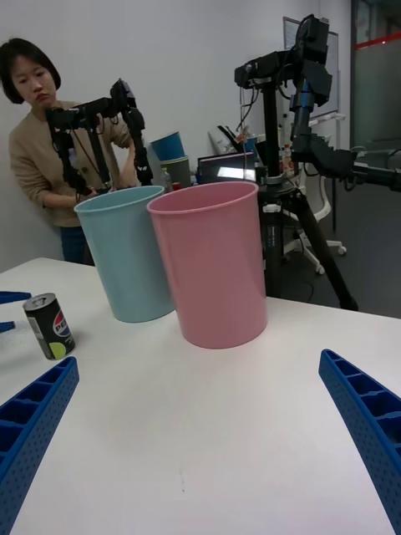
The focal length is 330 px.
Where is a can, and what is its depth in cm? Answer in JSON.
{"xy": [49, 326], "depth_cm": 52.8}
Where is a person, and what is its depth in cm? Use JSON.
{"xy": [43, 159], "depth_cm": 137.7}
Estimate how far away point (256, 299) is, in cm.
49.3
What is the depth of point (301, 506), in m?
0.283
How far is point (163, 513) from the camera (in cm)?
29.9
